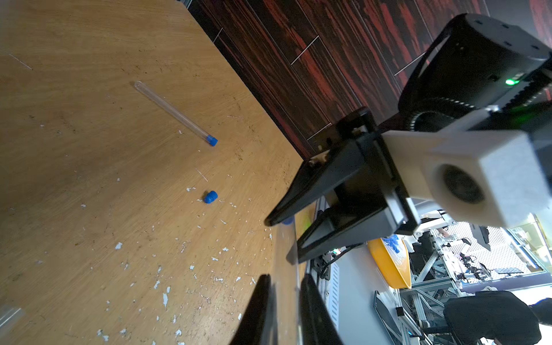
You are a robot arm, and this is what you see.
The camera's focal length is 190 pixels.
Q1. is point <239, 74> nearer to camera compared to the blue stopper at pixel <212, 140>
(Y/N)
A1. N.

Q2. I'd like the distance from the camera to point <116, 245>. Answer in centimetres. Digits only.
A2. 22.6

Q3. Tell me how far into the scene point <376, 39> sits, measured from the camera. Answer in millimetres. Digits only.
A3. 555

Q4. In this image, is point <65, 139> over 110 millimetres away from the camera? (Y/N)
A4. Y.

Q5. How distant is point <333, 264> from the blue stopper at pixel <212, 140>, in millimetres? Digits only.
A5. 462

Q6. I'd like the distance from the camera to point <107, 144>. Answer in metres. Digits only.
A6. 0.265

